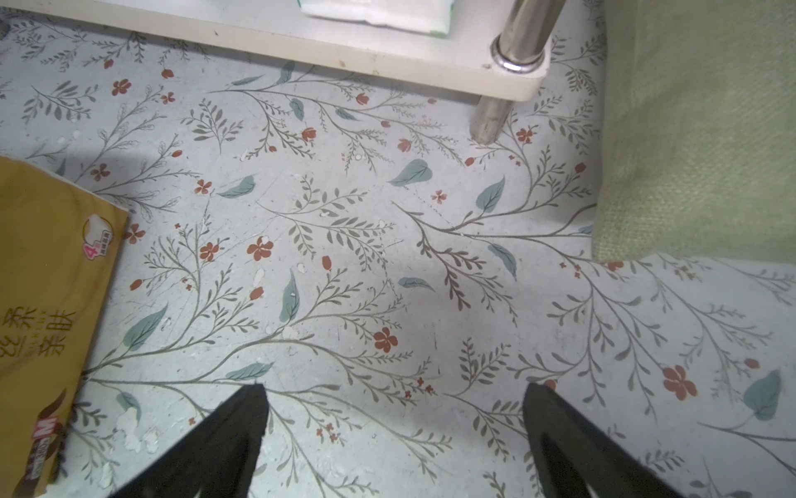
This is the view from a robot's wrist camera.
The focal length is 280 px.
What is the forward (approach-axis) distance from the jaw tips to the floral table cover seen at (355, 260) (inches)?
4 in forward.
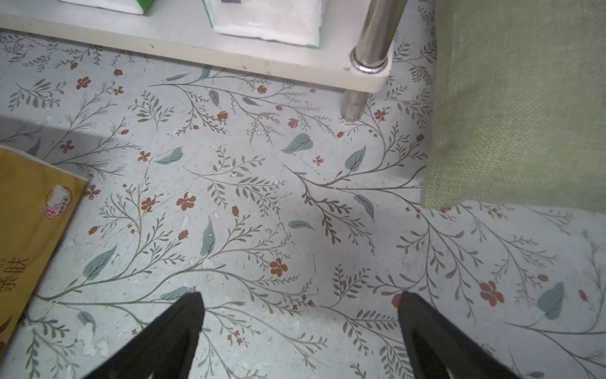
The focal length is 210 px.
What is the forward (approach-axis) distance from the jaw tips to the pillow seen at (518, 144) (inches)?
2 in forward.
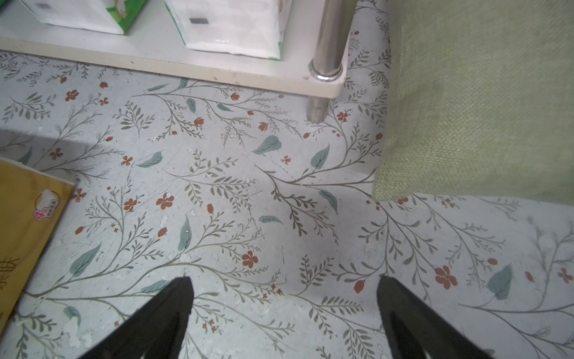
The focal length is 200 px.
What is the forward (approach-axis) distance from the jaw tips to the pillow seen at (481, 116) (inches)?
3 in forward.
